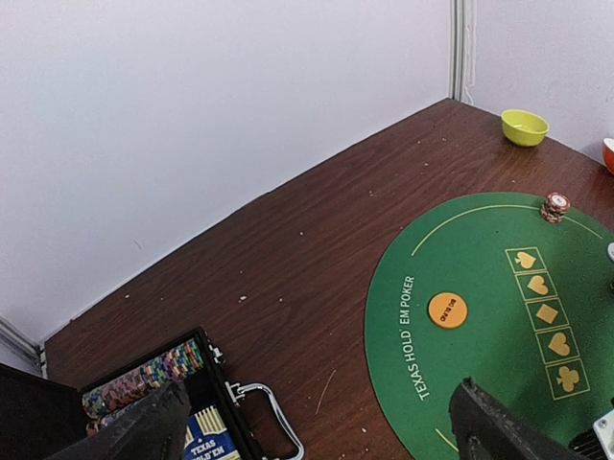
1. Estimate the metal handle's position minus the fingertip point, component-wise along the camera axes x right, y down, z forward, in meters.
(-0.081, 0.112, 0.223)
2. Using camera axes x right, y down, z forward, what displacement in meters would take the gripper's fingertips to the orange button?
(0.160, 0.037, 0.270)
